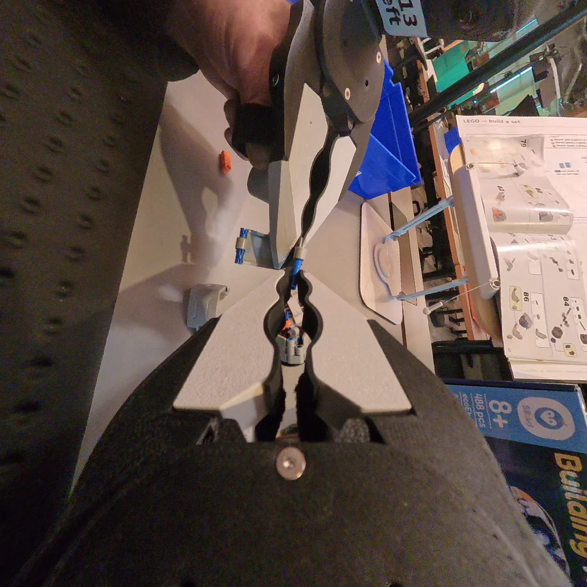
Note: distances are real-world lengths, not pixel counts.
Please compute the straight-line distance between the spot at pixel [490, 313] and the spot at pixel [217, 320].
0.382 m
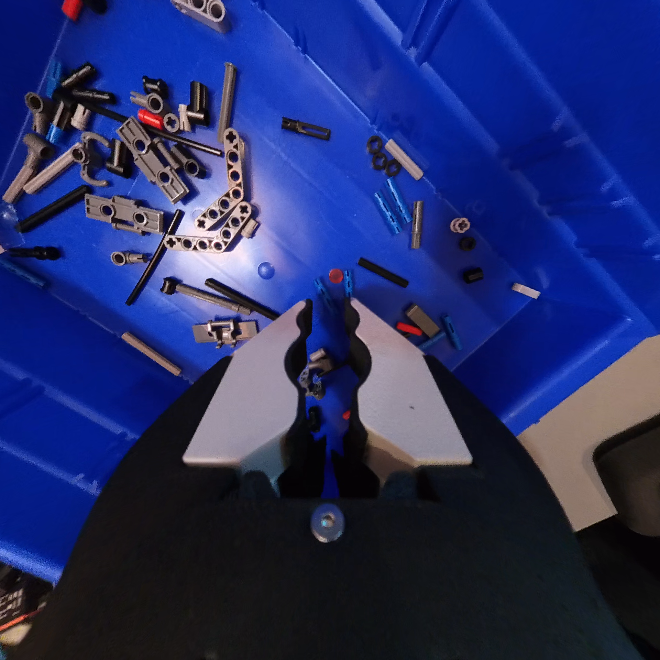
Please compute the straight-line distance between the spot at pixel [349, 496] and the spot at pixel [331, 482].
0.010 m
